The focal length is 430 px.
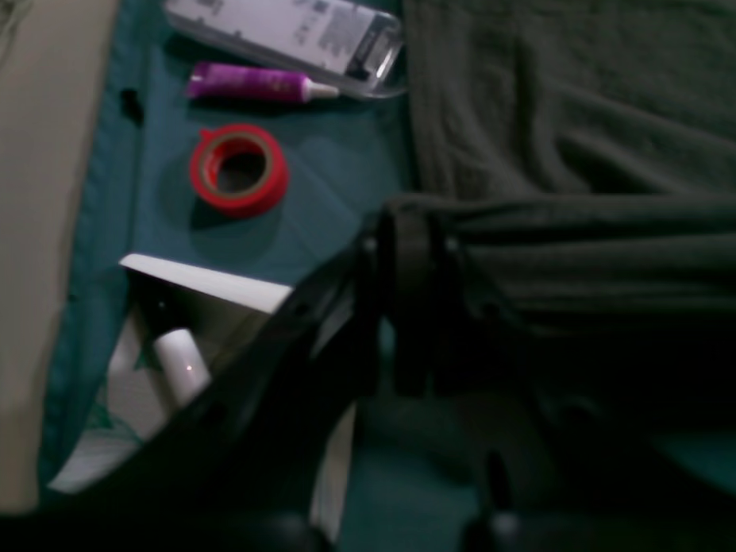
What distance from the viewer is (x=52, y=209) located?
0.821 ft

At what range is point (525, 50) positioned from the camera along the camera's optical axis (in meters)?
0.241

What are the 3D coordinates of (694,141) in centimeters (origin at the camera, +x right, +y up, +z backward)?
(17.6, 7.2, -21.6)

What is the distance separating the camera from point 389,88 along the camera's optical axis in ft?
0.797

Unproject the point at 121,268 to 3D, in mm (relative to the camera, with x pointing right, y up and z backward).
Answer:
(-124, 4, -231)

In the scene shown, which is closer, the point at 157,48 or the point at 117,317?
the point at 117,317

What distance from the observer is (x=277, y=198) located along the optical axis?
0.763 feet

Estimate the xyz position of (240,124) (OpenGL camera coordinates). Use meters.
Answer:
(-0.071, 0.085, -0.249)

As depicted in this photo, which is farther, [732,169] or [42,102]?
[42,102]

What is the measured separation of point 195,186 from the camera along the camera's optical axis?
0.728 feet

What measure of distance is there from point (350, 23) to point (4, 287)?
23.1 centimetres

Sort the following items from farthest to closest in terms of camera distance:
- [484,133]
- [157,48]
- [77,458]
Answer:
1. [157,48]
2. [484,133]
3. [77,458]

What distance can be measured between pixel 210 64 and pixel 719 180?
28.2 centimetres

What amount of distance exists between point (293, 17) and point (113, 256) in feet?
0.528

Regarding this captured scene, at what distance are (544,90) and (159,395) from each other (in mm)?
254

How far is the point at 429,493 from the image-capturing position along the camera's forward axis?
0.191 metres

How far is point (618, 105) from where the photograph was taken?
227 mm

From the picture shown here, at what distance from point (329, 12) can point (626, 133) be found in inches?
6.92

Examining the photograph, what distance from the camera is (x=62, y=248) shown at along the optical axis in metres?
0.243

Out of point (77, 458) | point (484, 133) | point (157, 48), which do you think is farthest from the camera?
point (157, 48)

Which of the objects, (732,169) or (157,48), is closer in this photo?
(732,169)

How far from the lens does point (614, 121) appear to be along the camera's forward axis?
225 millimetres

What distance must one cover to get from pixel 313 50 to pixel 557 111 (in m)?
0.137
